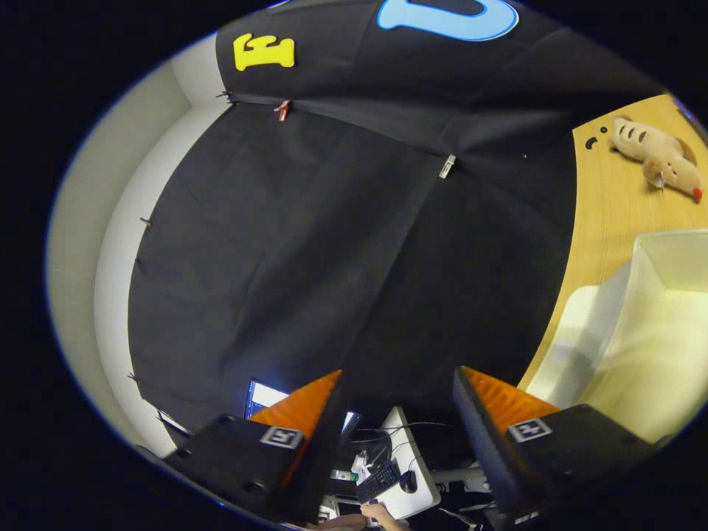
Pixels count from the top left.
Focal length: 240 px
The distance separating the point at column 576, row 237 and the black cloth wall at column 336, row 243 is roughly 66.3cm.
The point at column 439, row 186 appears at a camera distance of 76.0cm.
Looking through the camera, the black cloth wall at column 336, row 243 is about 77.3cm away.
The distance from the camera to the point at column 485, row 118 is 56.6cm.
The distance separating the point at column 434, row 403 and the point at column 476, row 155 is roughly 103.0cm.
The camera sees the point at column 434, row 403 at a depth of 68.2cm.
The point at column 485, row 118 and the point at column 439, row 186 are 33.7cm apart.
